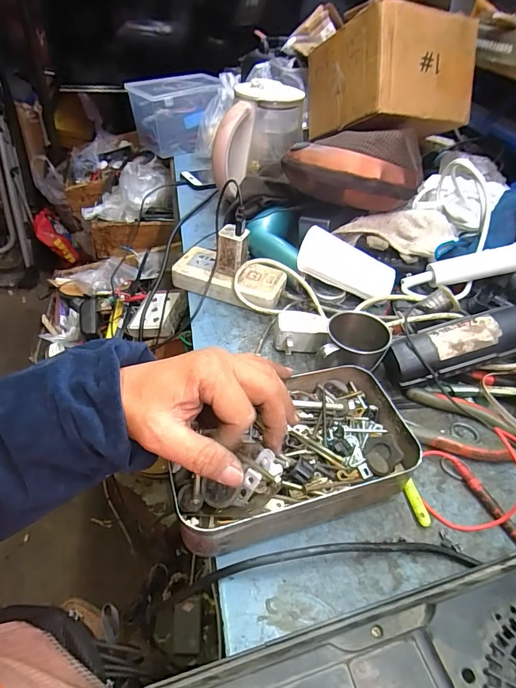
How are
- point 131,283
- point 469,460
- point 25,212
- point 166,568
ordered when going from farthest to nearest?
point 25,212, point 166,568, point 131,283, point 469,460

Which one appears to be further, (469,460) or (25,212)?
(25,212)

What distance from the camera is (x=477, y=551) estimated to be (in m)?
0.345

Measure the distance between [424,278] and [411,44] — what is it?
0.377 meters

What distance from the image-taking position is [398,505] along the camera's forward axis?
1.210 feet

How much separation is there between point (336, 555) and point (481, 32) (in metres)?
0.834

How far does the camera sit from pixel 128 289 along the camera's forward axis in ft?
2.557

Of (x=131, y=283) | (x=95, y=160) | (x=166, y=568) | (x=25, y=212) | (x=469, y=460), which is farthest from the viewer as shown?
(x=25, y=212)

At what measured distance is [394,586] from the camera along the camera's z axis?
0.320 metres

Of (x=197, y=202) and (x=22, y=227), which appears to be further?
(x=22, y=227)

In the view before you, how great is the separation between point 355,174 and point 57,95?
198.2cm

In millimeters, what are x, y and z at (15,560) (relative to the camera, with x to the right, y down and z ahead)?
(-627, 559, 1061)

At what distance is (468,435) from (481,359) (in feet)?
0.268

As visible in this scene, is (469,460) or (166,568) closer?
(469,460)

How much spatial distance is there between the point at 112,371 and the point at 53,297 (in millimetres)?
570

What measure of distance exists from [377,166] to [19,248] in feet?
6.319

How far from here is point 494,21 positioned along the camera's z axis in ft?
2.118

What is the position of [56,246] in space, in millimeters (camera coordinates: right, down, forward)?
(-918, -442, 1869)

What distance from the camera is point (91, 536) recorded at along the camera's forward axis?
110.7 centimetres

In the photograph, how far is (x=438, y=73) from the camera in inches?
26.04

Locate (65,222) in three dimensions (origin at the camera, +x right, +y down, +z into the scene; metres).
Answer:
(-0.883, -0.556, 1.882)

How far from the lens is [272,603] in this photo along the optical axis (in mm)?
304

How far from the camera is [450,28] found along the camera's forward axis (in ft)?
2.103
